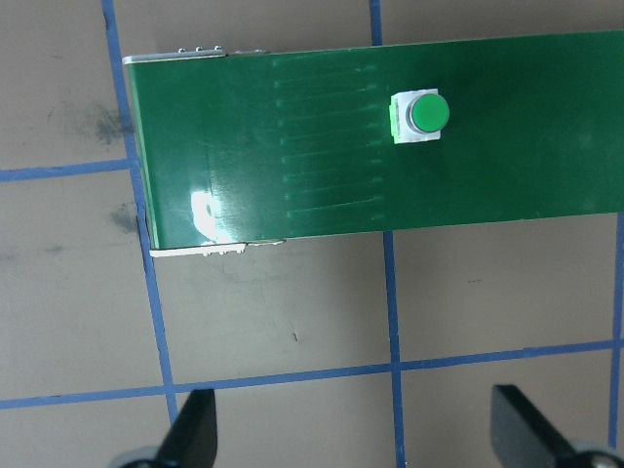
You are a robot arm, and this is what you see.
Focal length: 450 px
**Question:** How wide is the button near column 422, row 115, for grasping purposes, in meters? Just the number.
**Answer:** 0.029

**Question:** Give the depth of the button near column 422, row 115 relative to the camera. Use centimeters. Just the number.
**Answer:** 34.8

